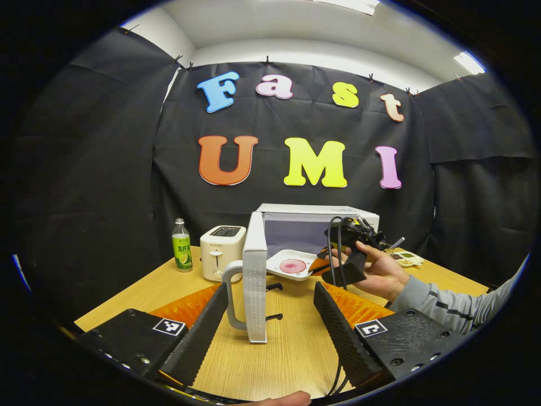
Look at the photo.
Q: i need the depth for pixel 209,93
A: about 852mm
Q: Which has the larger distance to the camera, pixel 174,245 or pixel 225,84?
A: pixel 225,84
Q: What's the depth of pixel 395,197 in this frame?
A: about 890mm
